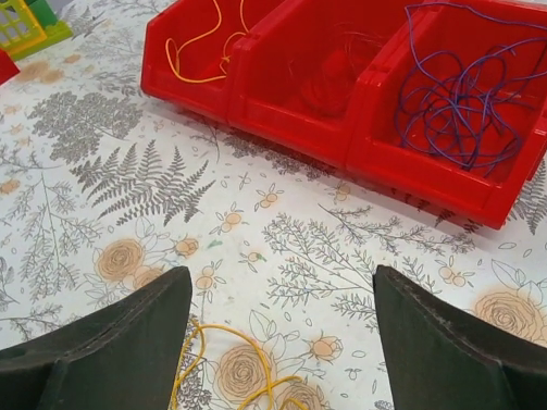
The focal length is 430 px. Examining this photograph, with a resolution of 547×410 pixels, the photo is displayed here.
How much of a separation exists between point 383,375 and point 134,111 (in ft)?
1.218

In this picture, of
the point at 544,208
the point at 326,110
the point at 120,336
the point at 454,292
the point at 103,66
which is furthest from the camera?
the point at 103,66

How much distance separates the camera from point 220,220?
1.173 feet

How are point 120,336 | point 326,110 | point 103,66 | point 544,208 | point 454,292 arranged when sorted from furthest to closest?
point 103,66
point 326,110
point 544,208
point 454,292
point 120,336

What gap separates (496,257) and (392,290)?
20.5cm

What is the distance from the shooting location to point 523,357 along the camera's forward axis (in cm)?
7.0

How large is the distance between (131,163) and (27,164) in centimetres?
12.1

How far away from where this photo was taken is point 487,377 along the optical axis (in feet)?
0.215

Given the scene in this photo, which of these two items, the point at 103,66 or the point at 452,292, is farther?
the point at 103,66

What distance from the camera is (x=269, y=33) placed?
372 mm

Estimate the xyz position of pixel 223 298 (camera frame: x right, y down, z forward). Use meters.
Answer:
(-0.036, 0.069, 0.312)

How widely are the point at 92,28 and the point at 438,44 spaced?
0.483 metres

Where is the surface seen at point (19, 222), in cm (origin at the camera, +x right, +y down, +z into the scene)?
(-23.6, 1.6, 39.9)

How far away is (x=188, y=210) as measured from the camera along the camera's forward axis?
1.216 ft

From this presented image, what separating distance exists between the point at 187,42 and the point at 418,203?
10.65 inches

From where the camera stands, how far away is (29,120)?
1.645 feet

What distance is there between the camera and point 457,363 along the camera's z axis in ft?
0.255

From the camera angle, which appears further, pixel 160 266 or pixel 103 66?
pixel 103 66

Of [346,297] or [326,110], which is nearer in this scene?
[346,297]

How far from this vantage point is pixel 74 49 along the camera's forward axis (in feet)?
1.922

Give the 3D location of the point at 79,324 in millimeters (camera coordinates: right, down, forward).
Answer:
(-42, 26, 93)

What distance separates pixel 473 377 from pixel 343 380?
0.206 meters

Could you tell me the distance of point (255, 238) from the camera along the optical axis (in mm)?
340
